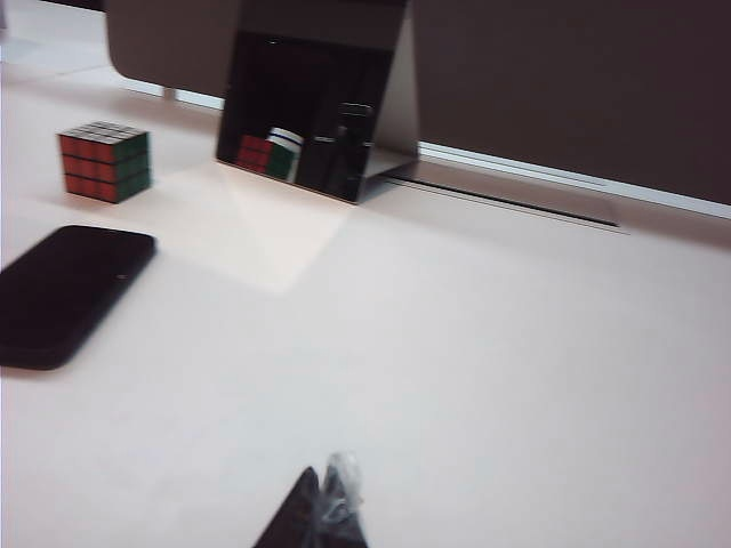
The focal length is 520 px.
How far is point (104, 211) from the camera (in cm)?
47.8
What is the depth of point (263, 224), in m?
0.505
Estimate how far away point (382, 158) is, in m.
0.684
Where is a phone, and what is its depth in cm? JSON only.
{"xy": [57, 291], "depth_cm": 35.0}
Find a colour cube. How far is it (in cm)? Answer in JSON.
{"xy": [105, 154], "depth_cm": 47.2}
